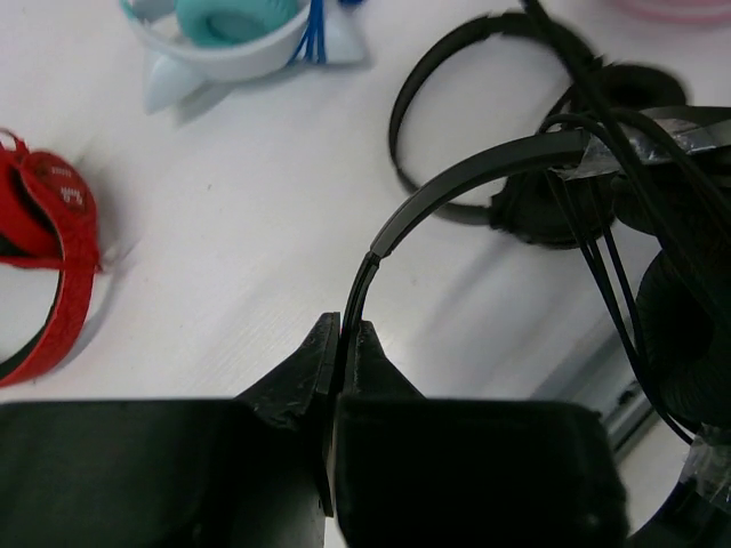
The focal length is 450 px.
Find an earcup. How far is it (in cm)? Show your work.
Location: (214, 23)
Opposite edges: (178, 23), (286, 23)
Size in pixels = 286 − 178 = 108 px
True size ≈ 7.6 cm
Distance from the camera = focal length × true size ÷ size in pixels = 450 × 7.6 ÷ 108 = 31.7 cm
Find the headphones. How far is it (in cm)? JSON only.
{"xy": [232, 40], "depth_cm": 34.2}
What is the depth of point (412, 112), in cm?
34.2
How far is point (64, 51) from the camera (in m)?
0.40
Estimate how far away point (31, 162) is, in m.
0.30
